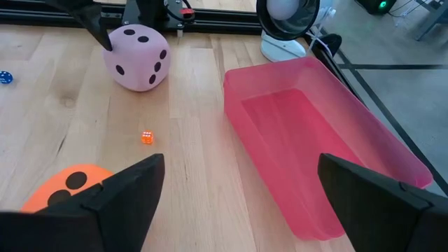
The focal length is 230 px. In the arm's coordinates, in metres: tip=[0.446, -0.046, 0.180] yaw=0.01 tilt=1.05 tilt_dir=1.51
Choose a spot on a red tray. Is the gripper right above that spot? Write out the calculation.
Red tray: pixel (392, 168)
Going straight down, the gripper lands at: (211, 248)
Offset right in the image ≈ 0.255 m
Offset up in the image ≈ 0.103 m
Image right, in the arm's axes = (cos(yaw), sin(yaw)) = (cos(0.01), sin(0.01)) = (1.000, 0.010)
Image up, in the arm's axes = (-sin(yaw), cos(yaw)) = (-0.010, 1.000)
Move = offset right × image right + offset up × image up = 0.255 × (1.000, 0.010) + 0.103 × (-0.010, 1.000) = (0.254, 0.106) m
Goal = tip + move = (0.446, -0.046) + (0.254, 0.106) = (0.700, 0.060) m
Distance to move = √(0.254² + 0.106²) = 0.275 m
Lined up (within 0.02 m)? 0.275 ≥ 0.02, so no
